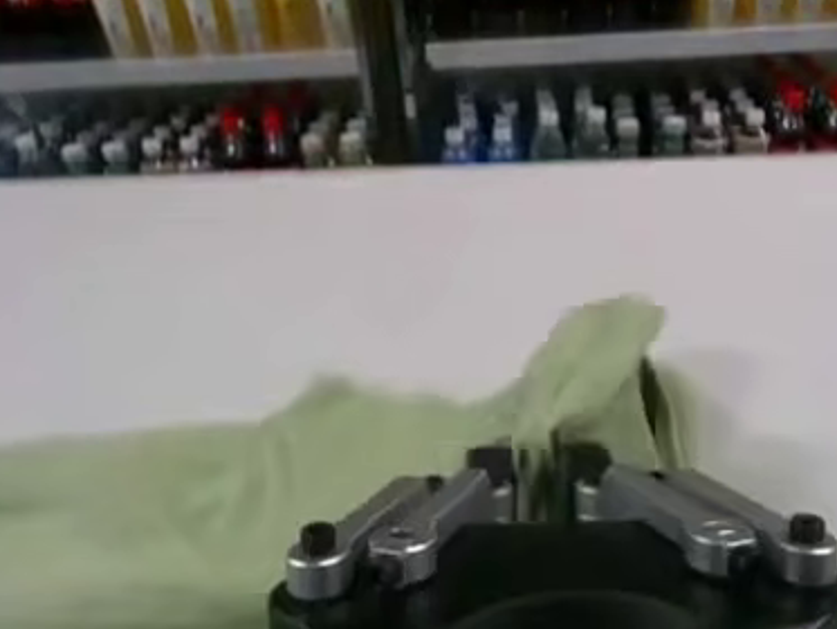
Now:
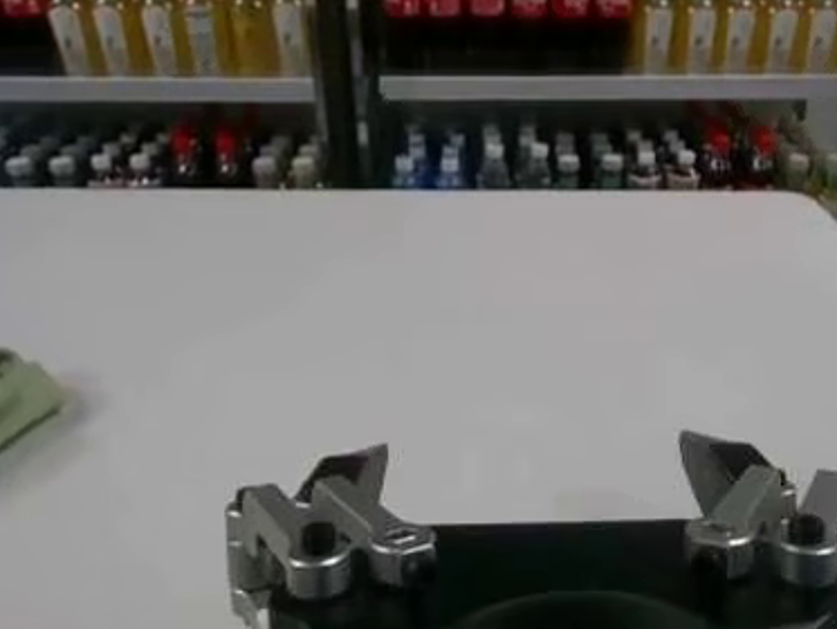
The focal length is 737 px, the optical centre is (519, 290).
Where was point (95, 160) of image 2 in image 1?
[146, 144]
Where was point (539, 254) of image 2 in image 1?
[595, 234]
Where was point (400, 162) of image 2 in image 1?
[450, 134]
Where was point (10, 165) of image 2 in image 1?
[65, 152]
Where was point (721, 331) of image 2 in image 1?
[812, 321]
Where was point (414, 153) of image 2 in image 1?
[464, 124]
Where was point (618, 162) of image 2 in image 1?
[681, 125]
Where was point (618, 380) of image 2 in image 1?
[690, 385]
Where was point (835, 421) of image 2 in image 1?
out of view
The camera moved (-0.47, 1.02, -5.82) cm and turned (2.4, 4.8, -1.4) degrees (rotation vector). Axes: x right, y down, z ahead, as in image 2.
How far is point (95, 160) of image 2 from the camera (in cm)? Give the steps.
Match in image 1: (146, 144)
Lens distortion: small
With the camera's turn undone = (146, 144) rotated by (-2.4, -4.8, 1.4) degrees = (72, 160)
Parallax in x = 72 - 95 = -23 px
Pixels from centre = 72 - 519 = -447 px
Depth = (focal length × move right - pixels from centre × move ahead) / parallax = (737 × (-0.47) - (-447) × (-5.82)) / (-23) = (-346.39 - 2601.54) / (-23) = -2947.93 / (-23) = 128.2 cm
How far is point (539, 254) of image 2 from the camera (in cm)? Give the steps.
Match in image 1: (595, 234)
Lens distortion: small
With the camera's turn undone = (595, 234) rotated by (-2.4, -4.8, 1.4) degrees = (534, 266)
Parallax in y = 266 - 254 = 12 px
Pixels from centre = 266 - 290 = -24 px
Depth = (focal length × move down - pixels from centre × move ahead) / parallax = (737 × 1.02 - (-24) × (-5.82)) / 12 = (751.74 - 139.68) / 12 = 612.06 / 12 = 51.0 cm
